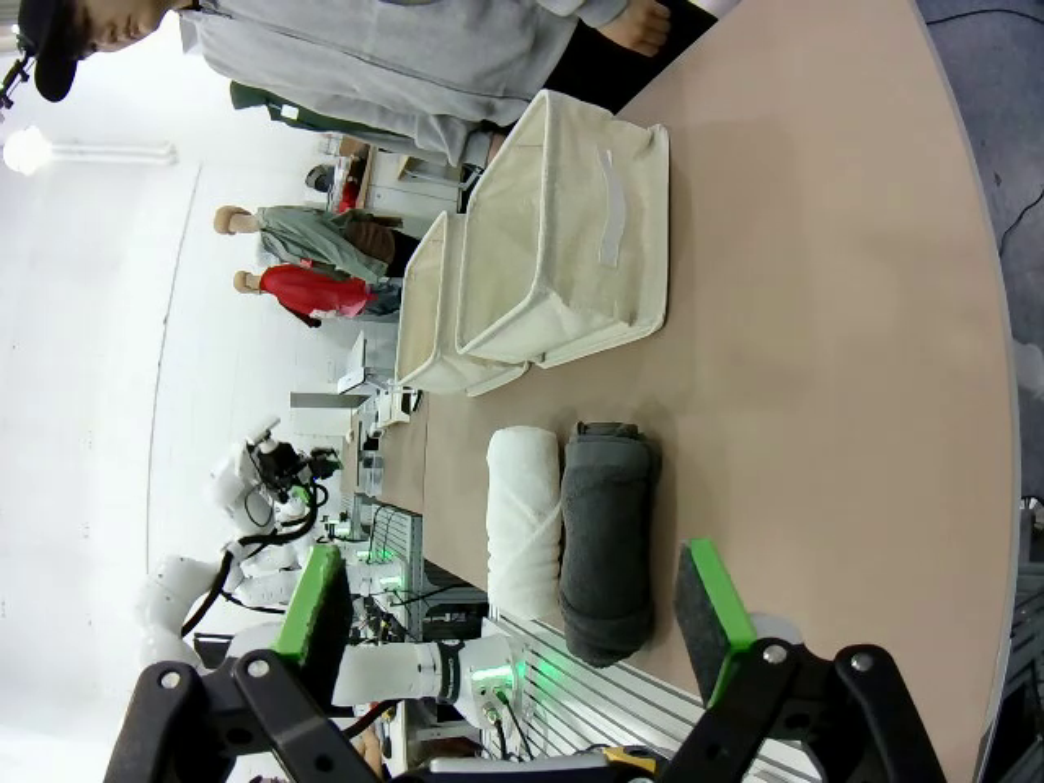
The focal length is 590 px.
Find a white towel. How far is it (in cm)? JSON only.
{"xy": [524, 509], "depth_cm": 64.1}
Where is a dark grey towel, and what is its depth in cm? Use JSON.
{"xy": [610, 477], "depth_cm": 48.5}
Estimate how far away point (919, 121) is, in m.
0.280
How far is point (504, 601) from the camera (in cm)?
63.2
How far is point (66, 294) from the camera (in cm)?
438.7
